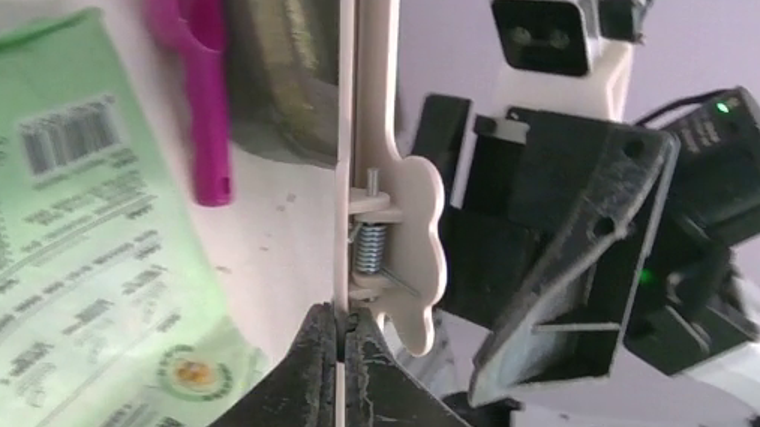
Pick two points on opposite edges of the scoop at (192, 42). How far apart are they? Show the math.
Actual size ≈ 4.6 cm
Edge pixels: (162, 45), (226, 40)
Size in pixels = sqrt((226 - 162)^2 + (45 - 40)^2) = 64 px
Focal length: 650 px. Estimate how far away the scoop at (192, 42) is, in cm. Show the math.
Distance from the camera = focal length * actual size / size in pixels = 650 * 4.6 / 64 = 46.7 cm
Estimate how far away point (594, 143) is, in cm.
26.3
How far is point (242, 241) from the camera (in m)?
0.521
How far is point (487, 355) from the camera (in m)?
0.214
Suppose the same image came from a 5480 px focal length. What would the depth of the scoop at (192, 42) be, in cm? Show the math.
Distance from the camera = focal length * actual size / size in pixels = 5480 * 4.6 / 64 = 393.9 cm
